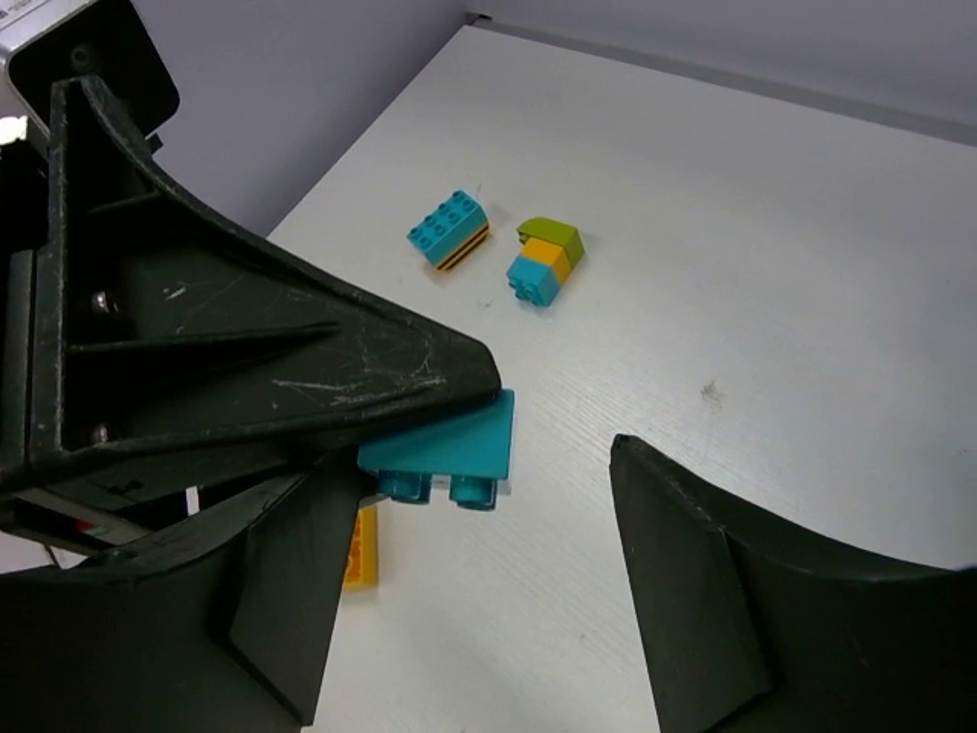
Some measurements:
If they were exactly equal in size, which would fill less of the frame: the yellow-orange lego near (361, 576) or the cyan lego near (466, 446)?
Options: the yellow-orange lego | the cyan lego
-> the yellow-orange lego
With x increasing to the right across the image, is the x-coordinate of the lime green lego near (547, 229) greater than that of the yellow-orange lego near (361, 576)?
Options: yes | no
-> yes
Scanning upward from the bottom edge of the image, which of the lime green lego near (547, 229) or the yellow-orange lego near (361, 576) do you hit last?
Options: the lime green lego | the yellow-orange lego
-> the lime green lego
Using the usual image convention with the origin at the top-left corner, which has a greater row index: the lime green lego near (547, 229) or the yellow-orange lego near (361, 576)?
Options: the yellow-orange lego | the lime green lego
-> the yellow-orange lego
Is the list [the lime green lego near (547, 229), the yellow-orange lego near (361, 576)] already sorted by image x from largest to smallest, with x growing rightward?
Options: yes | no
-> yes
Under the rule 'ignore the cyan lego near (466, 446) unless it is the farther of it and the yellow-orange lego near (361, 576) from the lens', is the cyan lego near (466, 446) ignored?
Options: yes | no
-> yes
